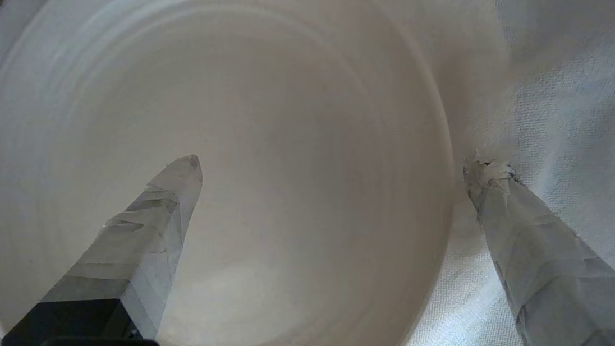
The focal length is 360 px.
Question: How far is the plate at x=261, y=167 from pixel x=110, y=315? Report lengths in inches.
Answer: 3.6 in

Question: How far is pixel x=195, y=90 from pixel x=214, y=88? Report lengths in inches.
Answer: 0.3 in

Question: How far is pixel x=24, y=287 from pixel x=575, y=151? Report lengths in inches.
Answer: 8.5 in

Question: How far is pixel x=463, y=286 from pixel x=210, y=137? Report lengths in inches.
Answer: 4.5 in

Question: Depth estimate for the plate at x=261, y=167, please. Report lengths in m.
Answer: 0.154 m

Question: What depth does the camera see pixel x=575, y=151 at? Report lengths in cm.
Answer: 11.4 cm

